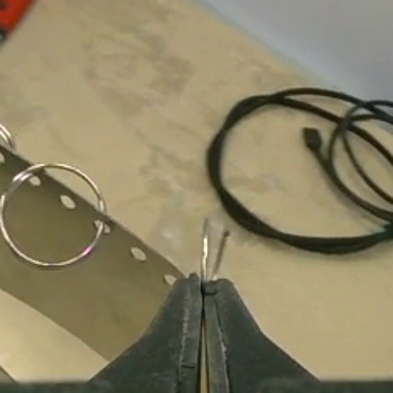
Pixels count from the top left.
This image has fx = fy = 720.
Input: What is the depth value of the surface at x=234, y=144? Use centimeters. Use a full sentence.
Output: The camera is separated from the surface at x=234, y=144 by 59.5 cm.
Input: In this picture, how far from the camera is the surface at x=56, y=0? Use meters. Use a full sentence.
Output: The estimated depth of the surface at x=56, y=0 from the camera is 0.656 m.
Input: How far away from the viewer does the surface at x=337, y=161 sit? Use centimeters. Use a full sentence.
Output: The depth of the surface at x=337, y=161 is 60.9 cm.
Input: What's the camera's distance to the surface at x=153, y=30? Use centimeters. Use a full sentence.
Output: From the viewpoint of this photo, the surface at x=153, y=30 is 66.6 cm away.
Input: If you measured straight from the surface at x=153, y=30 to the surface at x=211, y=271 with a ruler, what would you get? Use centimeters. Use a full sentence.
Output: The Euclidean distance from the surface at x=153, y=30 to the surface at x=211, y=271 measures 26.9 cm.
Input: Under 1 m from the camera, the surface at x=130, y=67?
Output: Yes.
